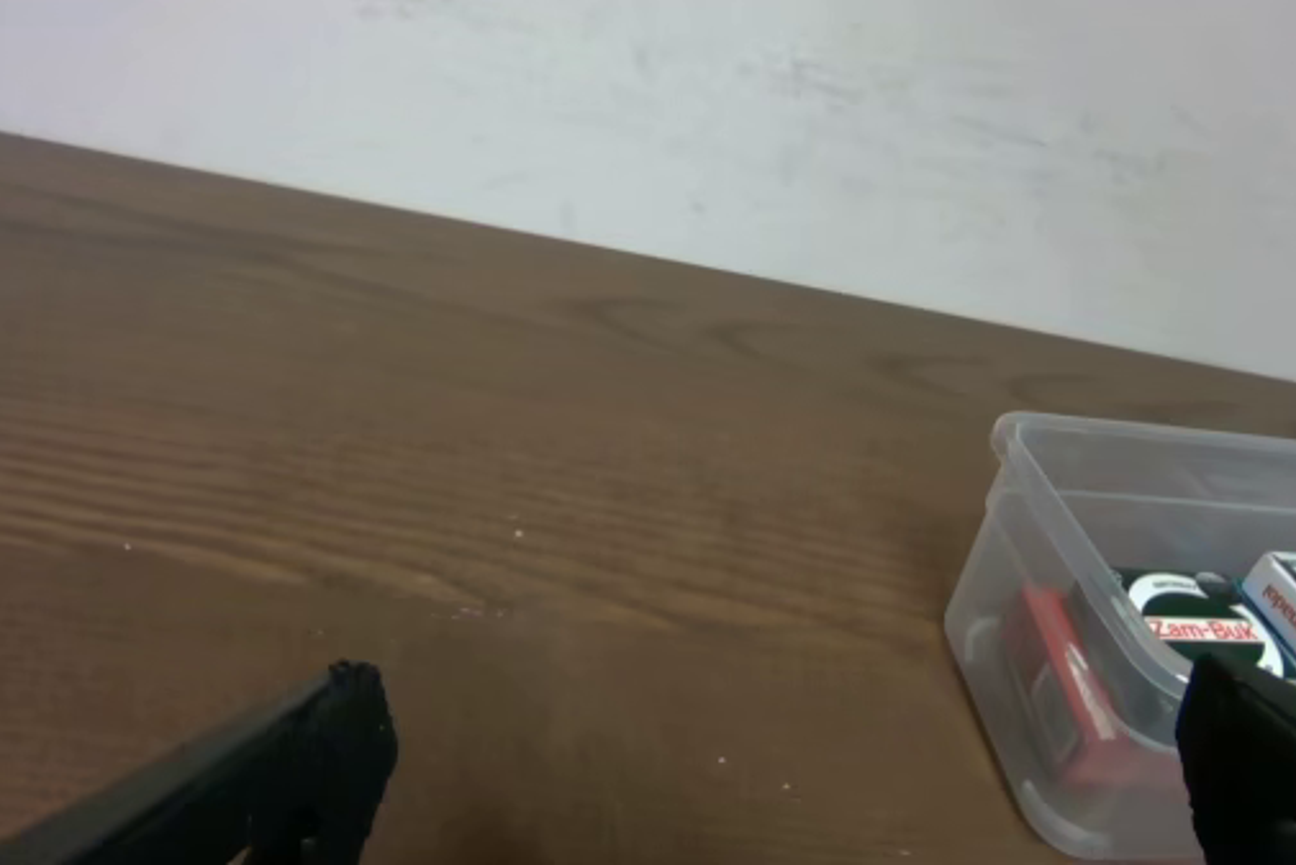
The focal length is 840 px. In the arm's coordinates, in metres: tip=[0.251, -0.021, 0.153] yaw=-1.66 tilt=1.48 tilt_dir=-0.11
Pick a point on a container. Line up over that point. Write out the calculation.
Container: pixel (1115, 494)
Going straight down, the gripper lands: below the image
Gap right in the image ≈ 0.175 m
Gap up in the image ≈ 0.212 m
Image right, in the arm's axes = (cos(yaw), sin(yaw)) = (cos(-1.66), sin(-1.66)) = (-0.089, -0.996)
Image up, in the arm's axes = (-sin(yaw), cos(yaw)) = (0.996, -0.089)
Move = gap right × image right + gap up × image up = 0.175 × (-0.089, -0.996) + 0.212 × (0.996, -0.089) = (0.196, -0.193) m
Goal = tip + move = (0.251, -0.021) + (0.196, -0.193) = (0.447, -0.214) m
Length of the move = √(0.196² + (-0.193)²) = 0.275 m
Lined up already (within 0.02 m)? 0.275 ≥ 0.02, so no
